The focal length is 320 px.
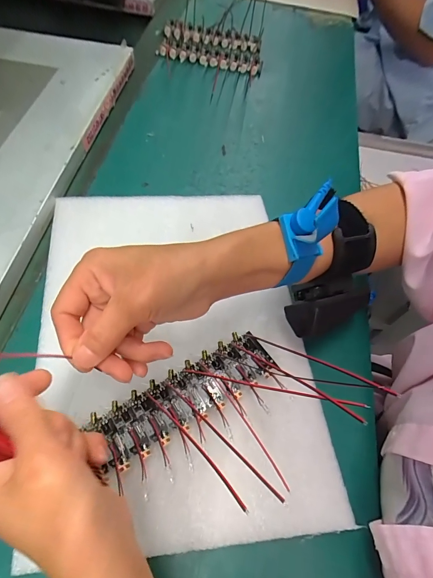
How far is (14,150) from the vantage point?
0.364 meters

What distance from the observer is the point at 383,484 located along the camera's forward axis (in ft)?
0.748

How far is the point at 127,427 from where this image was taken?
0.214 metres

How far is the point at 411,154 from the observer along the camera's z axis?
95.9cm

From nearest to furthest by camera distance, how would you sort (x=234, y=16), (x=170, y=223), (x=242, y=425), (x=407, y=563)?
(x=407, y=563) < (x=242, y=425) < (x=170, y=223) < (x=234, y=16)

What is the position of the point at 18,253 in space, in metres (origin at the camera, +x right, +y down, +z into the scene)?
(-0.178, -0.030, 0.282)

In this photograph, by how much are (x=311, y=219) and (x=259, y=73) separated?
45.5 centimetres

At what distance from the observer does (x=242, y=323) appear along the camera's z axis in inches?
11.00

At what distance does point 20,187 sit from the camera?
33.5cm

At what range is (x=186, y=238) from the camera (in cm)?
33.3

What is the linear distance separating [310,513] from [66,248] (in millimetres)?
292

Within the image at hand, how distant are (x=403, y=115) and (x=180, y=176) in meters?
0.856

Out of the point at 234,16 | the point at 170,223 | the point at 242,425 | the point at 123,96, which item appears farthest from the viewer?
the point at 234,16

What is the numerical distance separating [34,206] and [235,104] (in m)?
0.336

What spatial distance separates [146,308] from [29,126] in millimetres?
349

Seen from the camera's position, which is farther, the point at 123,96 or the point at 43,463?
the point at 123,96

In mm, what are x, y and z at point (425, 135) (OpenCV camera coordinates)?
(601, -435, 1053)

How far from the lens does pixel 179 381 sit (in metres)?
0.238

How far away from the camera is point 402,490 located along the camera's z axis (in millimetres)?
212

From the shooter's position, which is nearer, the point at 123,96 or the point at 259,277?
the point at 259,277

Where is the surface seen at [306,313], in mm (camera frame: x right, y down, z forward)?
(67, 21, 252)

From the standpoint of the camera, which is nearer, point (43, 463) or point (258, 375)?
point (43, 463)

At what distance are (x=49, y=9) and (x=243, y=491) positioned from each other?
2.670 ft
